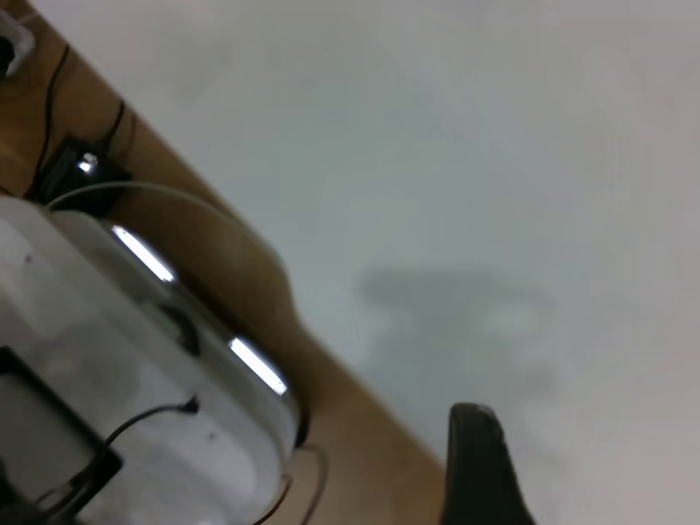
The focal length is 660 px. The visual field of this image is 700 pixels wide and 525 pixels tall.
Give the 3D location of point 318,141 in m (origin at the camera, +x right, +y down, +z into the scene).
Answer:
(-0.019, -0.097, 0.507)

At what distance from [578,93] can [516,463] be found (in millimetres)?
280

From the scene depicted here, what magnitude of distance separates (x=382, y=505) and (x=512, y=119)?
1.014ft

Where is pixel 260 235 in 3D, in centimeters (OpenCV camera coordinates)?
(-6.4, -2.5, 51.0)

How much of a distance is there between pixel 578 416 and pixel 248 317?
0.848 feet

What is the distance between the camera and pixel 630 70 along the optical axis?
1.630 feet

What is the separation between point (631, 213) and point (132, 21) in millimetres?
403

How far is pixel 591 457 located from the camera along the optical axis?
0.501 metres

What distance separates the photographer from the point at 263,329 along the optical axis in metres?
0.511

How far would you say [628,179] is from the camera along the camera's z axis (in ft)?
1.632

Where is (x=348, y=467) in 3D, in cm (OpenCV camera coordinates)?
(0.3, 15.3, 51.2)

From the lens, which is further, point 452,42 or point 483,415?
point 452,42

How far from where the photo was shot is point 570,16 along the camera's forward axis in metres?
0.499

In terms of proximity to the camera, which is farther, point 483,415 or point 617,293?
point 617,293

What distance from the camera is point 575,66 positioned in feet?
1.636

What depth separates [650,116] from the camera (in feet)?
1.629

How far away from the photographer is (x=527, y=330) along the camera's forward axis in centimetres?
50.1

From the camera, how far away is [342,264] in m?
0.507

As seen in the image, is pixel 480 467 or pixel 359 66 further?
pixel 359 66

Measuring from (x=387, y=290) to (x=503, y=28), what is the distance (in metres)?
0.214

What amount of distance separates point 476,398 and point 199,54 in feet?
1.102
